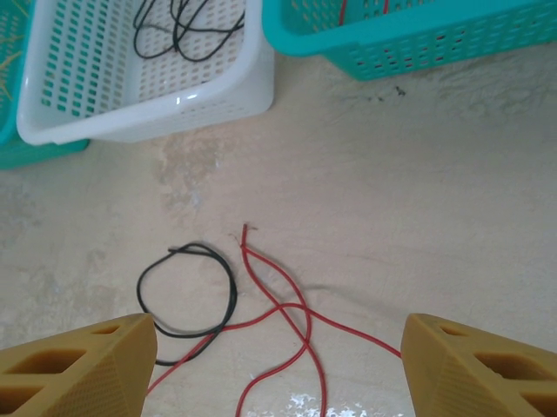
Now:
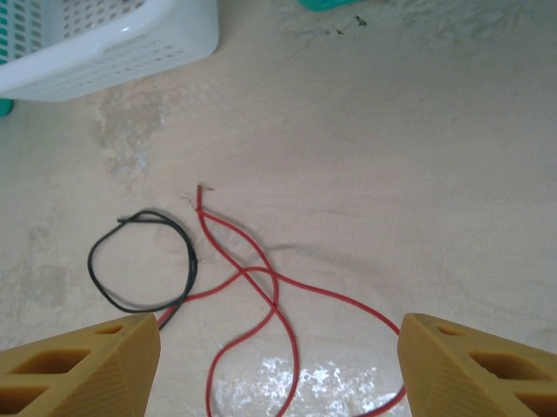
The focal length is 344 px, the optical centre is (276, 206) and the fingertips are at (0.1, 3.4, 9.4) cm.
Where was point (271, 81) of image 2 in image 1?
[316, 137]
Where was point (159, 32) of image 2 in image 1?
[227, 95]
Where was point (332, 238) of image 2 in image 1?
[365, 282]
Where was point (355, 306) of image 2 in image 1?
[384, 349]
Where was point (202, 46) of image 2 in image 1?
[258, 104]
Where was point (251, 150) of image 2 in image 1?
[295, 196]
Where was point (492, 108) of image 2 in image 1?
[520, 173]
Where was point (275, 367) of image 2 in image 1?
[303, 404]
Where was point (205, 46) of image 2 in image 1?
[261, 104]
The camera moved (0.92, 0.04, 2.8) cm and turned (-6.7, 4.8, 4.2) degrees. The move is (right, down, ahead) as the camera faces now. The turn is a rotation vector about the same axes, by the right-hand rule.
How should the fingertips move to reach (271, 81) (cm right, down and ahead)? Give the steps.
Same point in image 1: (316, 137)
Lens distortion: small
Without the rotation = (316, 137) rotated by (6.7, -4.8, -4.2) degrees = (281, 93)
Shift in y = 93 - 81 = 12 px
Pixels from centre = 93 - 206 = -113 px
Depth = (focal length × move down - pixels from centre × move ahead) / shift = (344 × 0.04 - (-113) × 2.8) / 12 = (13.76 - (-316.4)) / 12 = 330.16 / 12 = 27.5 cm
Right of the camera = (x - centre x) × depth / focal length = (271 - 276) × 27.5 / 344 = -0.4 cm
Down from the camera = (y - centre y) × depth / focal length = (81 - 206) × 27.5 / 344 = -10.0 cm
From the fingertips = (right, down, depth) - fingertips = (-0.4, -10.0, 27.5) - (0.1, 3.4, 9.4) = (-0.5, -13.4, 18.1) cm
Between the fingers? no
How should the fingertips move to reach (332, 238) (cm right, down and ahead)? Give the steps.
Same point in image 1: (365, 282)
Lens distortion: small
Without the rotation = (365, 282) rotated by (6.7, -4.8, -4.2) degrees = (337, 234)
Shift in x = 337 - 332 = 5 px, too small to triangulate
Depth ≈ 24.6 cm
Right of the camera = (x - centre x) × depth / focal length = (332 - 276) × 24.6 / 344 = 4.0 cm
Down from the camera = (y - centre y) × depth / focal length = (238 - 206) × 24.6 / 344 = 2.3 cm
From the fingertips = (right, down, depth) - fingertips = (4.0, 2.3, 24.6) - (0.1, 3.4, 9.4) = (3.9, -1.1, 15.2) cm
Between the fingers? no
